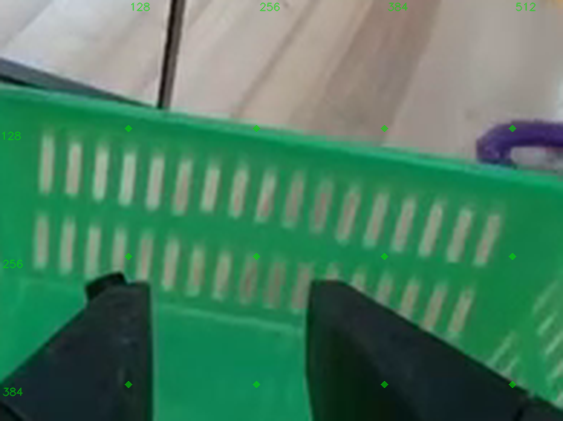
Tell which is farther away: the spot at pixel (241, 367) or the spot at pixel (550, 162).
The spot at pixel (550, 162).

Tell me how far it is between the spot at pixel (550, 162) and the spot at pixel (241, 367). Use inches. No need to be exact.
Roughly 6 inches.

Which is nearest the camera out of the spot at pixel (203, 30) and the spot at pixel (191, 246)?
The spot at pixel (191, 246).

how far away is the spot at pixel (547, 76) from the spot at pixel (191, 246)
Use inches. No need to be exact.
Roughly 8 inches.

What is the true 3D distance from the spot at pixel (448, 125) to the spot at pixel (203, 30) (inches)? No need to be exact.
Roughly 4 inches.

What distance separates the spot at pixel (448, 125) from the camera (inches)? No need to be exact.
Roughly 14 inches.

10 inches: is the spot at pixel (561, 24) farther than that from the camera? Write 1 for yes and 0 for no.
1

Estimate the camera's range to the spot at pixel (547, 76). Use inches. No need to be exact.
Roughly 16 inches.

